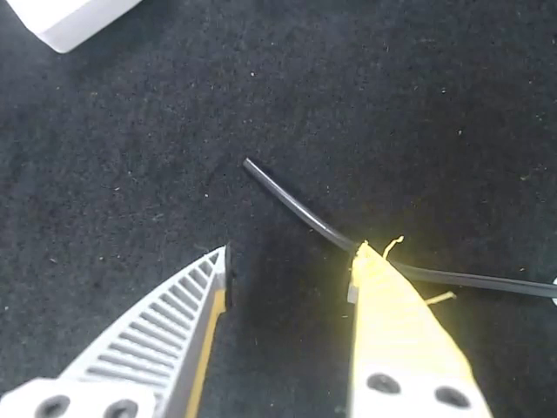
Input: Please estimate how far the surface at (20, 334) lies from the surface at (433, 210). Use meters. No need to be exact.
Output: approx 0.16 m
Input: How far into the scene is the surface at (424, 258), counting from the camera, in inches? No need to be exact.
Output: It's 6 in away.
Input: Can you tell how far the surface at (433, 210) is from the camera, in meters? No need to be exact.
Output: Roughly 0.15 m from the viewpoint.
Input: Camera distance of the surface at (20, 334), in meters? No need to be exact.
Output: Estimated at 0.14 m.
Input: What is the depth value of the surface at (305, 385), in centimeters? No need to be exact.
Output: Roughly 15 cm.
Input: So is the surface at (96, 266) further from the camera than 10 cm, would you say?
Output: yes
